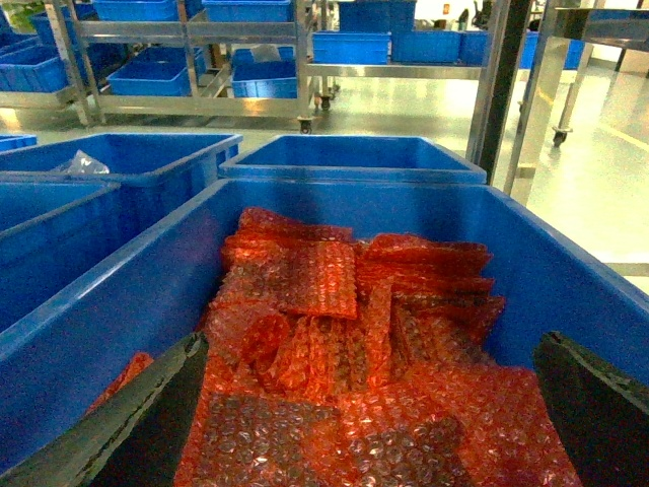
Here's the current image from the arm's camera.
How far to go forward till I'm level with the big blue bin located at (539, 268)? 0.227 m
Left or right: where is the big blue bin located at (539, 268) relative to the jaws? Right
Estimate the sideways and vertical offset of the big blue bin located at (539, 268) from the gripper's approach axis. Right: 0.169 m; down: 0.121 m
